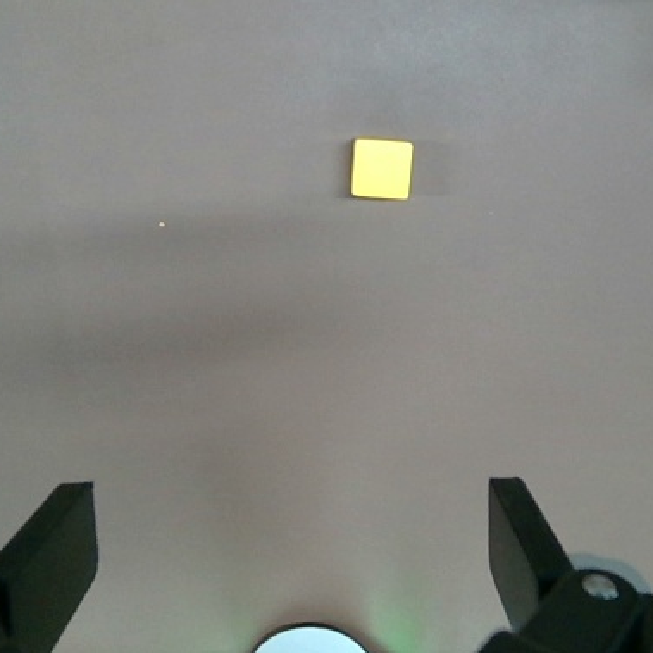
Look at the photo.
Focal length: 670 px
- the yellow block near (379, 161) horizontal side vs hand: right
- Image-frame vertical shift to point the gripper at the yellow block near (379, 161): up
- the yellow block near (379, 161) forward separation from fingertips along the gripper's pointing direction: 42.2 cm
